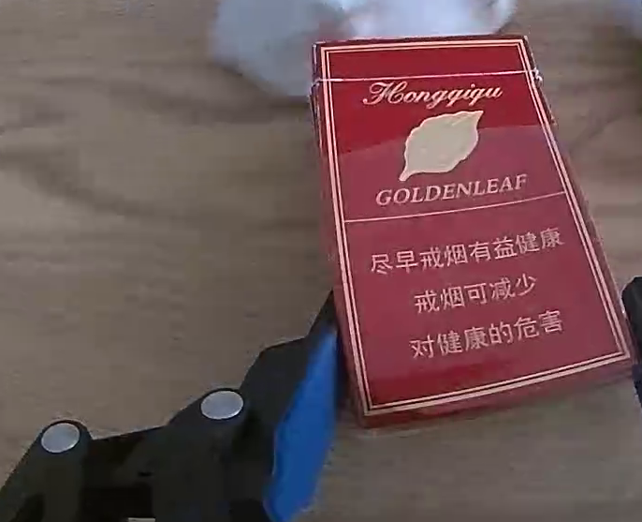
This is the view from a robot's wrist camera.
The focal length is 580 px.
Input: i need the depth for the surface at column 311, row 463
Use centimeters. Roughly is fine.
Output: It's about 9 centimeters away.
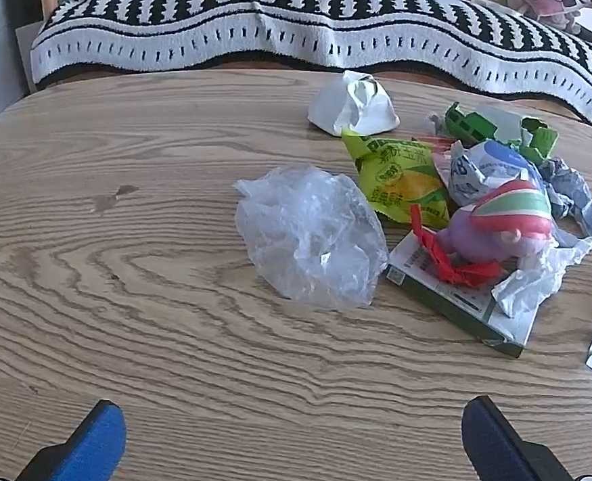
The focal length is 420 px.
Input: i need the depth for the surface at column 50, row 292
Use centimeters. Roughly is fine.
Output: It's about 24 centimeters away.
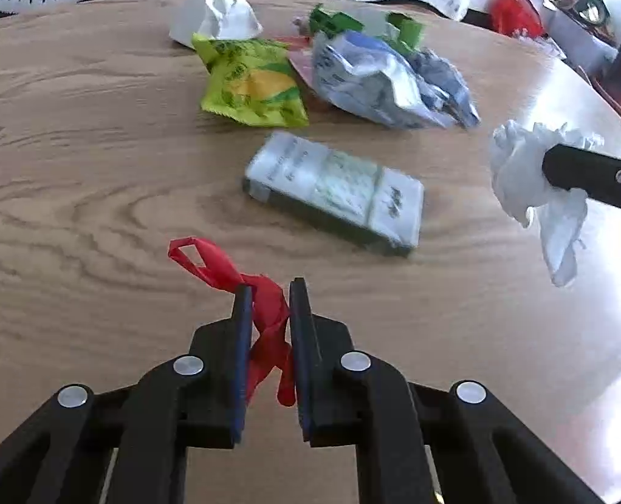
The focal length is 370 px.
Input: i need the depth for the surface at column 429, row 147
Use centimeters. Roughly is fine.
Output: It's about 27 centimeters away.
